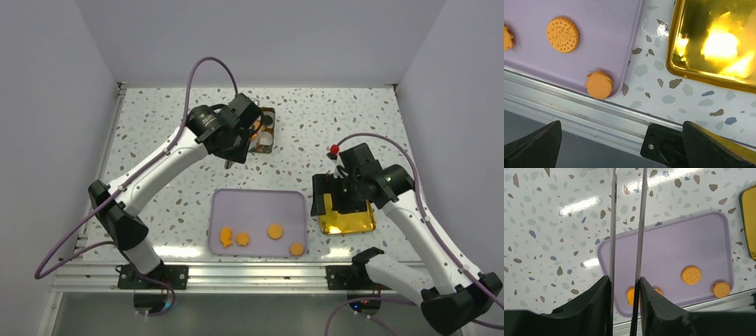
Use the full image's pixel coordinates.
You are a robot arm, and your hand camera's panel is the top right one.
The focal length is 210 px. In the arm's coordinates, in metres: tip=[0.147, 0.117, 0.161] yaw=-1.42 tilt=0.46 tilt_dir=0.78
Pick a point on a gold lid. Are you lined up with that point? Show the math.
Gold lid: at (747, 33)
Spot straight below the gripper: (655, 59)
Error right in the image ≈ 0.101 m
Error up in the image ≈ 0.040 m
Image right, in the arm's axes = (cos(yaw), sin(yaw)) = (cos(-1.42), sin(-1.42)) = (0.150, -0.989)
Image up, in the arm's axes = (-sin(yaw), cos(yaw)) = (0.989, 0.150)
Move = error right × image right + error up × image up = 0.101 × (0.150, -0.989) + 0.040 × (0.989, 0.150) = (0.055, -0.094) m
New position = tip + move = (0.147, 0.117) + (0.055, -0.094) = (0.202, 0.023) m
Distance to move = √(0.055² + (-0.094)²) = 0.109 m
Lined up (within 0.02 m)? 0.109 ≥ 0.02, so no
